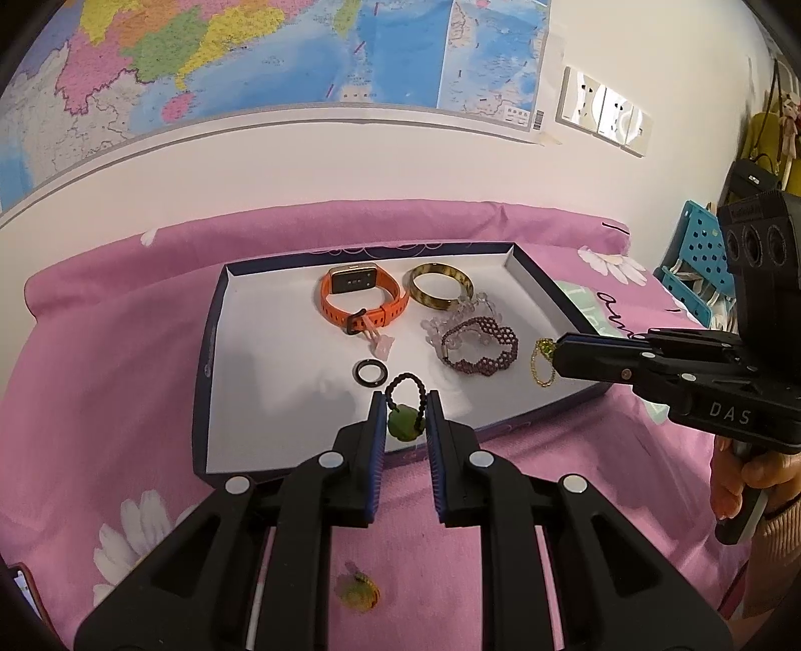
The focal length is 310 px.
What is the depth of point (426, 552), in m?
0.129
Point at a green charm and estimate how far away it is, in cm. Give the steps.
Location: (401, 419)
Edges: (397, 439), (413, 408)
Apparent span = √((413 − 397)² + (439 − 408)²) = 35 px
Actual span ≈ 1.4 cm
Distance from the camera = focal length × actual span / apparent span = 310 × 1.4 / 35 = 12.4 cm
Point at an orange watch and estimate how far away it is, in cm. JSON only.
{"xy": [354, 276], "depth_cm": 25.9}
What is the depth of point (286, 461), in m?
0.156
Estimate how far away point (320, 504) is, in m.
0.062
